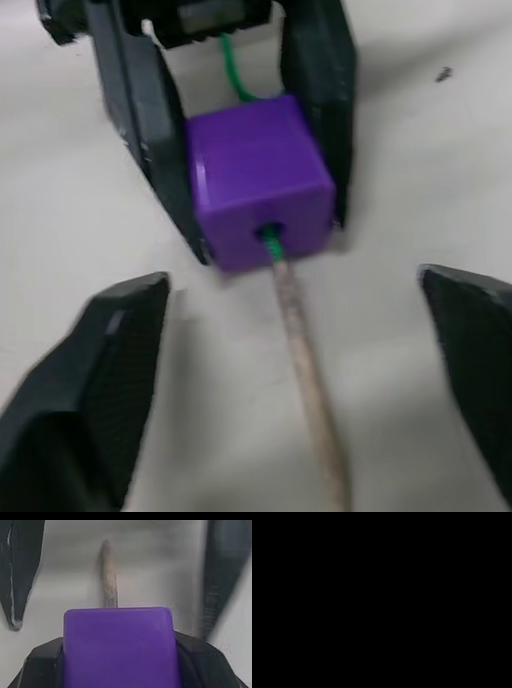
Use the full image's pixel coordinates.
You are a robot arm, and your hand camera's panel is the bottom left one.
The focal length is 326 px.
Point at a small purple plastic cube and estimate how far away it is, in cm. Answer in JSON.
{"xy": [122, 666], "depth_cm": 7.8}
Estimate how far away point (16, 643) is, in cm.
11.6
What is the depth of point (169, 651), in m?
0.080
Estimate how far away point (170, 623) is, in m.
0.085
